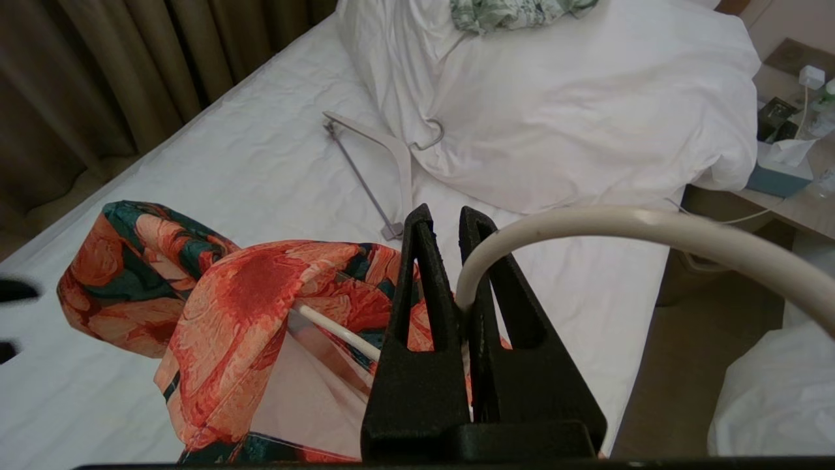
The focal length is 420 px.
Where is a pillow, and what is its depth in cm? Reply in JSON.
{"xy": [555, 104], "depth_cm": 88.8}
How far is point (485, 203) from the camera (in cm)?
102.4
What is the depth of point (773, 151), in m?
1.226
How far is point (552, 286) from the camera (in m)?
0.929
